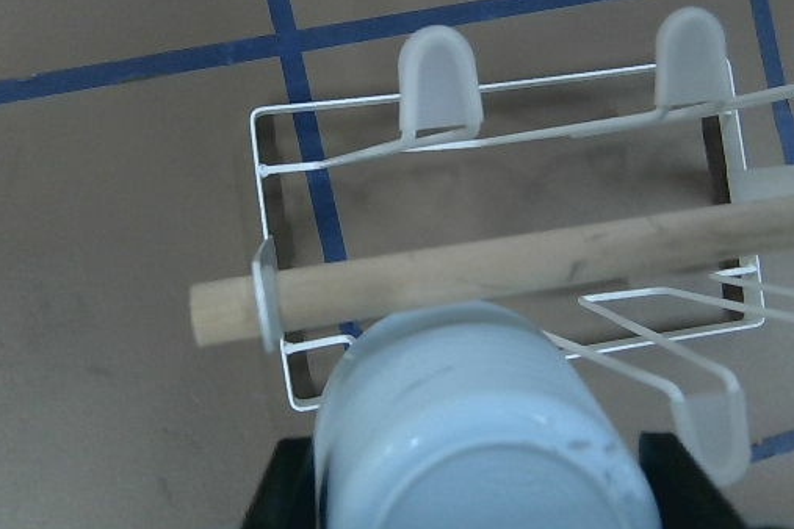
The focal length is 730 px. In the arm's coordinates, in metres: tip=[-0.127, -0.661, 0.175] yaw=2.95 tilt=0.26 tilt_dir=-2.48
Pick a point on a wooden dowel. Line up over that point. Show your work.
Wooden dowel: at (544, 260)
Going straight down, the gripper lands at: (474, 467)
Error right in the picture ≈ 0.016 m
Error up in the picture ≈ 0.045 m
Picture right, in the arm's axes = (cos(yaw), sin(yaw)) = (cos(2.95), sin(2.95)) = (-0.982, 0.190)
Picture up, in the arm's axes = (-sin(yaw), cos(yaw)) = (-0.190, -0.982)
Move = error right × picture right + error up × picture up = 0.016 × (-0.982, 0.190) + 0.045 × (-0.190, -0.982) = (-0.024, -0.041) m
Target = tip + move = (-0.127, -0.661) + (-0.024, -0.041) = (-0.151, -0.702) m
Length of the move = √((-0.024)² + (-0.041)²) = 0.048 m
Lined up to begin with (within 0.02 m)? 0.048 ≥ 0.02, so no
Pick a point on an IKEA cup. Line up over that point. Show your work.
IKEA cup: at (481, 457)
Going straight down, the gripper lands at: (474, 467)
Error right in the picture ≈ -0.007 m
Error up in the picture ≈ 0.010 m
Picture right, in the arm's axes = (cos(yaw), sin(yaw)) = (cos(2.95), sin(2.95)) = (-0.982, 0.190)
Picture up, in the arm's axes = (-sin(yaw), cos(yaw)) = (-0.190, -0.982)
Move = error right × picture right + error up × picture up = -0.007 × (-0.982, 0.190) + 0.010 × (-0.190, -0.982) = (0.005, -0.011) m
Target = tip + move = (-0.127, -0.661) + (0.005, -0.011) = (-0.122, -0.672) m
Length of the move = √(0.005² + (-0.011)²) = 0.012 m
Lined up to begin with (within 0.02 m)? 0.012 < 0.02, so yes
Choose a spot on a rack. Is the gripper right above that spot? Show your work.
Rack: at (465, 88)
Going straight down, the gripper lands at: (474, 467)
Error right in the picture ≈ 0.002 m
Error up in the picture ≈ 0.087 m
Picture right, in the arm's axes = (cos(yaw), sin(yaw)) = (cos(2.95), sin(2.95)) = (-0.982, 0.190)
Picture up, in the arm's axes = (-sin(yaw), cos(yaw)) = (-0.190, -0.982)
Move = error right × picture right + error up × picture up = 0.002 × (-0.982, 0.190) + 0.087 × (-0.190, -0.982) = (-0.018, -0.085) m
Target = tip + move = (-0.127, -0.661) + (-0.018, -0.085) = (-0.145, -0.746) m
Length of the move = √((-0.018)² + (-0.085)²) = 0.087 m
Lined up (within 0.02 m)? 0.087 ≥ 0.02, so no
